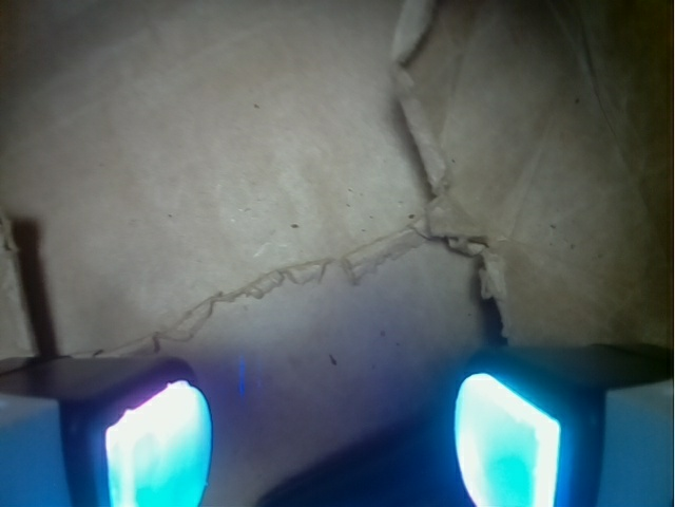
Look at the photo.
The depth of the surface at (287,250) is 8.7 cm.
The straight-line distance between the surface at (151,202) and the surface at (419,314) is 7.3 cm.
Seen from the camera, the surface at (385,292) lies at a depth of 8.7 cm.
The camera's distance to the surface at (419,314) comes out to 8.7 cm.
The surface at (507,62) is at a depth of 8.0 cm.
